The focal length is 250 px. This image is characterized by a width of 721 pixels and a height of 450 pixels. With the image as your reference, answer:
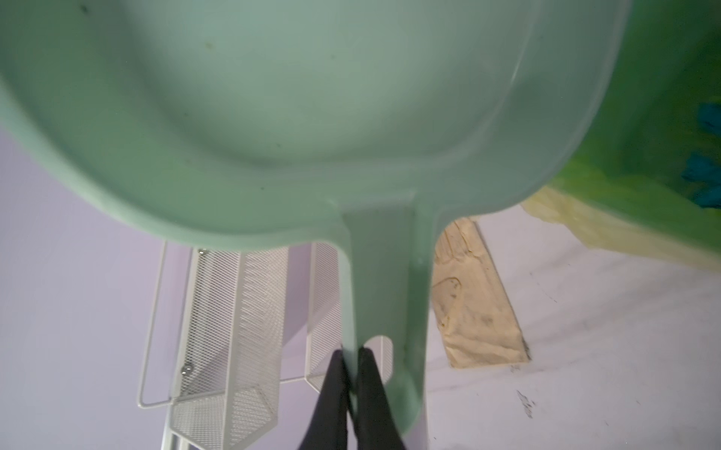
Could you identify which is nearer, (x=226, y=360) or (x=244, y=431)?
(x=244, y=431)

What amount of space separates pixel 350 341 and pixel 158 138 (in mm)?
72

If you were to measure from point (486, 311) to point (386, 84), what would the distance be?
1.294 ft

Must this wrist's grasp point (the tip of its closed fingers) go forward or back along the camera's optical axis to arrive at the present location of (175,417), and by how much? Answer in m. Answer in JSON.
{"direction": "forward", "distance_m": 0.177}

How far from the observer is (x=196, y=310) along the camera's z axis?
330mm

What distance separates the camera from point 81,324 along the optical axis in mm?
305

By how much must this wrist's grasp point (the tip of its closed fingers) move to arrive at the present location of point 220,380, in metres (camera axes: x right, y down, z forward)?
(-0.172, 0.142, 0.235)

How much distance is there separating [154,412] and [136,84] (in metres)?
0.41

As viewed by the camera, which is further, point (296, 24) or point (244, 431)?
point (244, 431)

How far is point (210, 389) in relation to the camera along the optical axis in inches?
12.67

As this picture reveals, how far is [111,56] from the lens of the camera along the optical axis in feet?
0.18

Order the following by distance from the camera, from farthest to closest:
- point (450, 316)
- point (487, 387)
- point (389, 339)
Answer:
1. point (450, 316)
2. point (487, 387)
3. point (389, 339)

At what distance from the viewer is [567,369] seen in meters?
0.30

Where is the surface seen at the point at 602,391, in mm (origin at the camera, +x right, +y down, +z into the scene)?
(266, 170, 271)

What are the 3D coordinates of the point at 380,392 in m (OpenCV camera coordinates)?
(0.008, 0.046, 0.073)

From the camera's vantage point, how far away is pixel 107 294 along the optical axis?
1.046 feet

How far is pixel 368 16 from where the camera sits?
0.248 ft

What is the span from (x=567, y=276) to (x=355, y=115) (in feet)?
1.17

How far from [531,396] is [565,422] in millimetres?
37

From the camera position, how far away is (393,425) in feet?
0.21

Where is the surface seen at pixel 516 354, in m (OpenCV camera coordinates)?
(0.218, 0.166, 0.339)

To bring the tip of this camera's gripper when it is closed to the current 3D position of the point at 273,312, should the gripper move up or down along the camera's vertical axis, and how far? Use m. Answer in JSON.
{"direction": "down", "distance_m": 0.040}

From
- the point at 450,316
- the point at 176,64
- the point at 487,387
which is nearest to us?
the point at 176,64

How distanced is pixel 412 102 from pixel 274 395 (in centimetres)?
29.8

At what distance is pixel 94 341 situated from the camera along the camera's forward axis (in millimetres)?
307

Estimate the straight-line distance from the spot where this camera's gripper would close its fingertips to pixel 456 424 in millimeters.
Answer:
442

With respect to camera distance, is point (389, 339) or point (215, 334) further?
point (215, 334)
